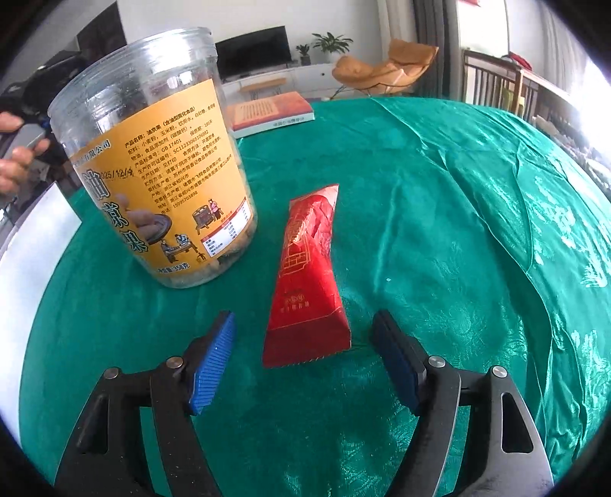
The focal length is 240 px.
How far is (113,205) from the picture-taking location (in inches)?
3.77

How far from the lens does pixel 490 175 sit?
188 mm

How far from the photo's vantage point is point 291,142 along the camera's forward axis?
28.4 centimetres

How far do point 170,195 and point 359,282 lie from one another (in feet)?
0.390

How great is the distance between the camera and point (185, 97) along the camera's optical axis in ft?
0.276

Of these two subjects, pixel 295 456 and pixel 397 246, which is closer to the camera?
pixel 295 456

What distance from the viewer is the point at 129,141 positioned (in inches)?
3.03

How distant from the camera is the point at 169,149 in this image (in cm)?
9.3

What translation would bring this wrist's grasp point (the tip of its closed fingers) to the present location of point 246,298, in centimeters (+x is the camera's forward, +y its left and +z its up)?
(1.7, 3.6, 0.8)

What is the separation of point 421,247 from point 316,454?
0.464 ft

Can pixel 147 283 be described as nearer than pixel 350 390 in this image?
No

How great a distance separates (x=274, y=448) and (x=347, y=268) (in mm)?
114

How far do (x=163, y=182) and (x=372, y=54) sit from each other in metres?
2.941

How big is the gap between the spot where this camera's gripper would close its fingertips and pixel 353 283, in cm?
3.7

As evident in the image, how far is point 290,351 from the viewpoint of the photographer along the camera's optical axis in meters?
0.098

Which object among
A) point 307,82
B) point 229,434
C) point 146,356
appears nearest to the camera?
point 229,434

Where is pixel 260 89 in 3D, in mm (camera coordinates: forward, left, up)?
(2075, 449, 1761)

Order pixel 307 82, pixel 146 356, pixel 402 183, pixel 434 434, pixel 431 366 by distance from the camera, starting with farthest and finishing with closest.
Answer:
pixel 307 82, pixel 402 183, pixel 146 356, pixel 431 366, pixel 434 434

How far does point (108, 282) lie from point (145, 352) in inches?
4.23

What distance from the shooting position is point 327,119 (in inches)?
12.85

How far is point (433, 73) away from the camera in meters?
1.549

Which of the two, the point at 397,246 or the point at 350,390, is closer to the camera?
the point at 350,390

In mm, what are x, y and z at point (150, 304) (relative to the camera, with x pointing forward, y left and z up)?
(155, 118, -40)

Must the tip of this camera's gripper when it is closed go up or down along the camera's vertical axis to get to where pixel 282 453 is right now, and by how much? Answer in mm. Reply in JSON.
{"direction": "down", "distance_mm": 60}

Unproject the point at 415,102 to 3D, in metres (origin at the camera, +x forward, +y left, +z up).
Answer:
(0.363, -0.227, 0.301)

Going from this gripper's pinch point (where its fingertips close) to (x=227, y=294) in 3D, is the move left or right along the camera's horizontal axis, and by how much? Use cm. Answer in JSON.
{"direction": "left", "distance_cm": 5.0}

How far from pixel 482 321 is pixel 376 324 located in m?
0.072
